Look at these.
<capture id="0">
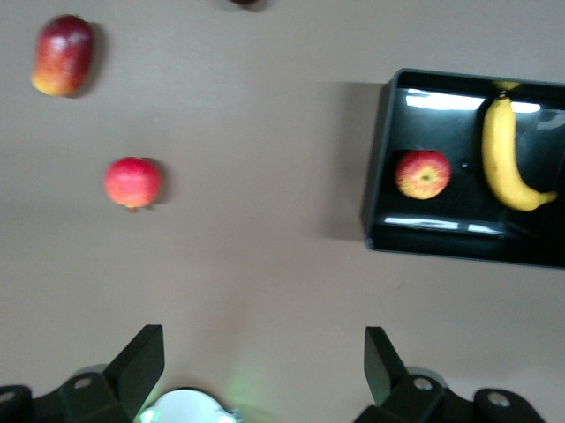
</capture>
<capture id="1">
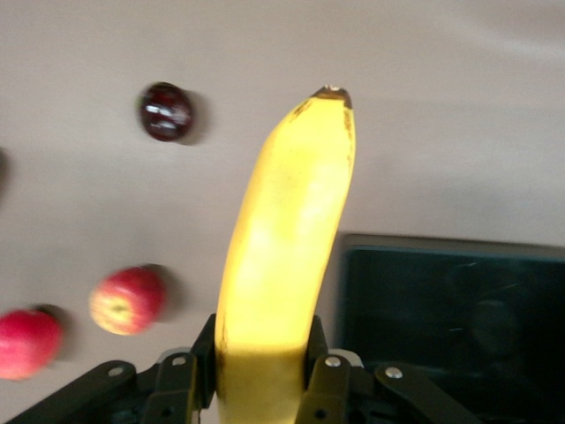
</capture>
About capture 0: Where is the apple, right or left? Right
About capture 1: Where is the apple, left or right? Left
